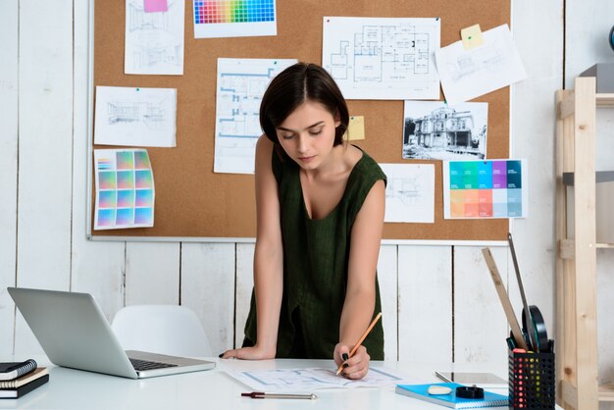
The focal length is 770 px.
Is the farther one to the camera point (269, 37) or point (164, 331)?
point (269, 37)

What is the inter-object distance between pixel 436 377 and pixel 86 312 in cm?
70

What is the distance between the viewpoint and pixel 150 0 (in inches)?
110

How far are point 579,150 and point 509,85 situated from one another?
0.39 meters

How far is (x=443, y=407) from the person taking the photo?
1.25 metres

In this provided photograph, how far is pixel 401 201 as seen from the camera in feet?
9.06

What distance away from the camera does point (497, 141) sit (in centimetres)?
276

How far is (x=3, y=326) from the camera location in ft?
9.32

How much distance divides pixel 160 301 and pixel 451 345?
107 centimetres

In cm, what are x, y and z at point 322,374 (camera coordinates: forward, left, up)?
(154, -3, -34)

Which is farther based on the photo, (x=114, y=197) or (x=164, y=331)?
(x=114, y=197)

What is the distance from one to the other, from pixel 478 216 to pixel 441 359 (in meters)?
0.53

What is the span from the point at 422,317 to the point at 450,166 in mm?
555

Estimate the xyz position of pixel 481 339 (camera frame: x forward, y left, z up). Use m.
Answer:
(2.78, -0.63, -0.49)

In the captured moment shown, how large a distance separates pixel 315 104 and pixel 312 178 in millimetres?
262

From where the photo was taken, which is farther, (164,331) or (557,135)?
(557,135)

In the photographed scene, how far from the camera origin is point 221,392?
53.1 inches

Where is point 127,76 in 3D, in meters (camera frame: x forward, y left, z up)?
(2.81, 0.66, 0.47)

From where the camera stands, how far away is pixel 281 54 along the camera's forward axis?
9.11ft

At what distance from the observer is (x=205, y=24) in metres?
2.79

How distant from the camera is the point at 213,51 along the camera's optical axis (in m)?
2.79
